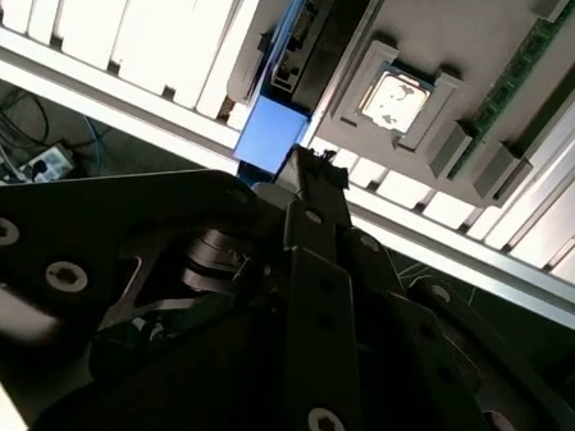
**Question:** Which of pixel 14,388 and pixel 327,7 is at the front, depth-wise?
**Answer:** pixel 14,388

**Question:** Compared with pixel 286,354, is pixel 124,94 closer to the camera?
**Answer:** nope

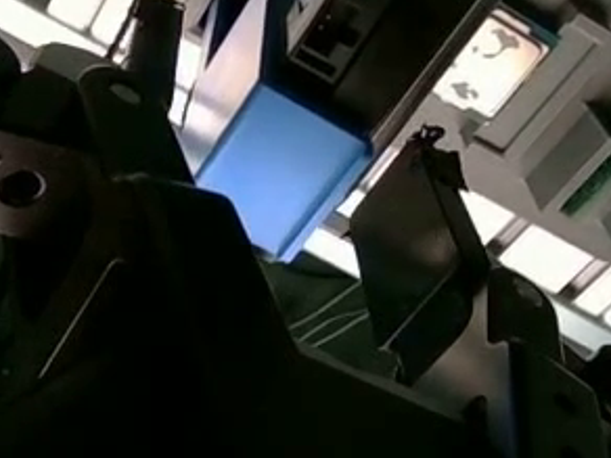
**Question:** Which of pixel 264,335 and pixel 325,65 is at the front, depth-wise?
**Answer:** pixel 264,335

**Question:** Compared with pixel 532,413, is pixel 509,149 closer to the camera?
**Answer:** nope

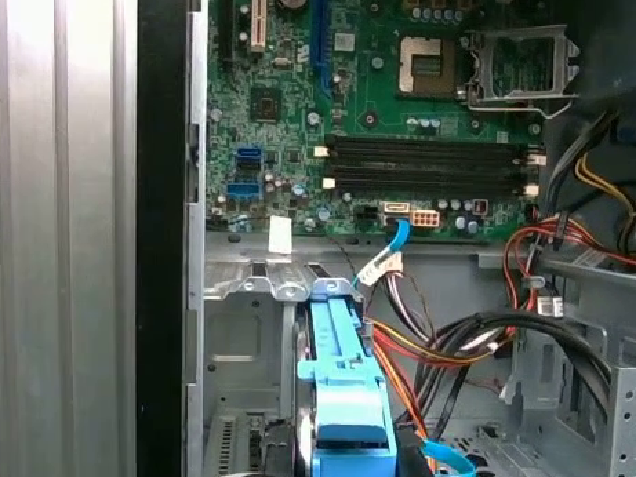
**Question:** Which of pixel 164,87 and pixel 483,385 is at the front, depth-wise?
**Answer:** pixel 164,87

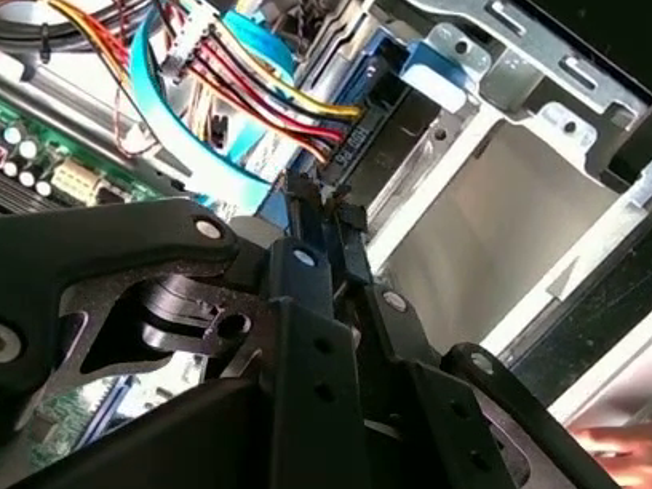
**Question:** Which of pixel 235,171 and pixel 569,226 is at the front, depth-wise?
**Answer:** pixel 235,171

